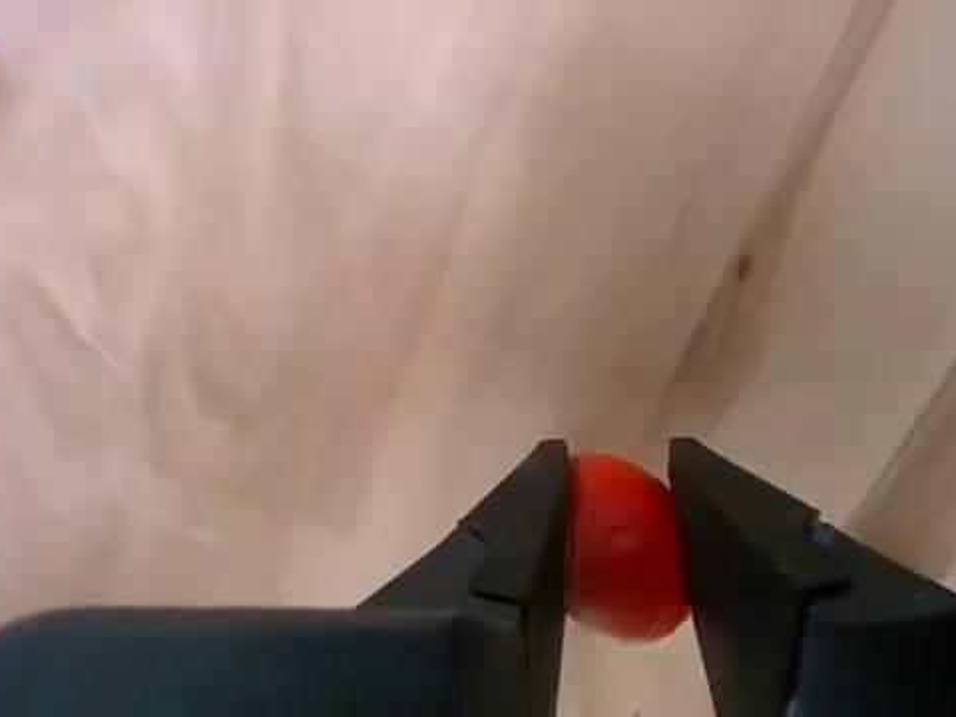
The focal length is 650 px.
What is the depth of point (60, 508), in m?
0.14
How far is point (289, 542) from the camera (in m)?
0.14
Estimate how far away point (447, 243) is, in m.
0.11
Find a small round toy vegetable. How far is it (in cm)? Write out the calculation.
Pixel: (624, 580)
Edge pixels: (625, 637), (634, 464)
Apparent size = √((634 − 625)² + (637 − 464)²) = 173 px
Actual size ≈ 2.5 cm
Depth = focal length × actual size / apparent size = 650 × 2.5 / 173 = 9.4 cm
